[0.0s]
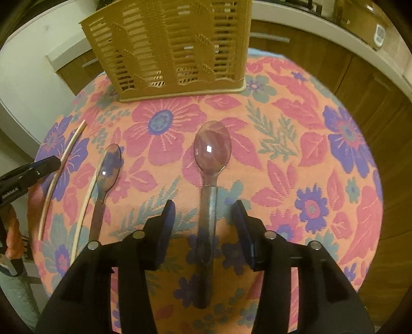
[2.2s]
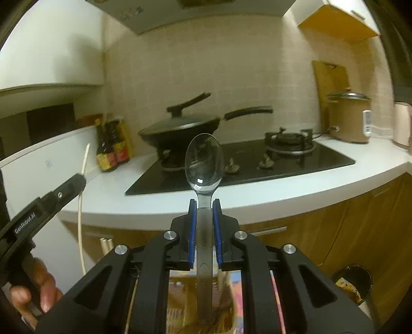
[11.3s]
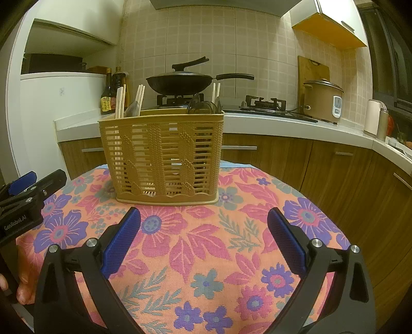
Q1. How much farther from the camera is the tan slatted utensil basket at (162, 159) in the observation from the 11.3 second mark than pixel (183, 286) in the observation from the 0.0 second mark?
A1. 4.5 inches

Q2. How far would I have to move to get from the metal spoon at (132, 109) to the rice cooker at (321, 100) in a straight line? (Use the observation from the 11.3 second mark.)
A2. approx. 36.3 inches

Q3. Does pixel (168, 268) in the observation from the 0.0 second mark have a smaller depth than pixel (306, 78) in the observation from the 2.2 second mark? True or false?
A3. true

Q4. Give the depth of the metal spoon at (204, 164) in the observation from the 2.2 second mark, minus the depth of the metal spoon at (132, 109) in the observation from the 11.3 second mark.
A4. -3.9 inches

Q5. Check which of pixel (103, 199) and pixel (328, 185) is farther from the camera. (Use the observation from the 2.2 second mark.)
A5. pixel (103, 199)

